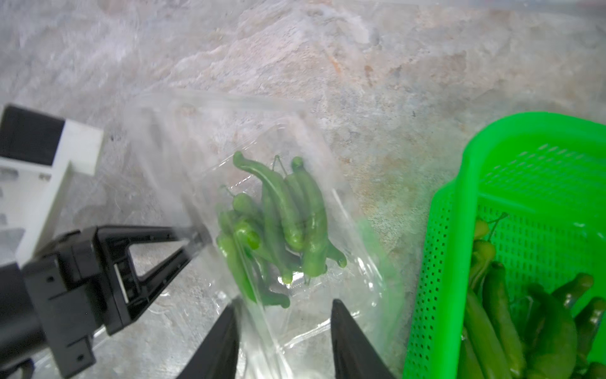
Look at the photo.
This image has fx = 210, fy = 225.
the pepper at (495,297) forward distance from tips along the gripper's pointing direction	7.2 cm
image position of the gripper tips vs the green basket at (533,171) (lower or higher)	lower
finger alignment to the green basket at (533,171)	right: 23.3 cm / up: 1.1 cm
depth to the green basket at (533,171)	20.5 cm
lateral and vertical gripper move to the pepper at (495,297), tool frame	right: 18.7 cm / down: 8.2 cm
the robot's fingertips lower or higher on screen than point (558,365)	higher
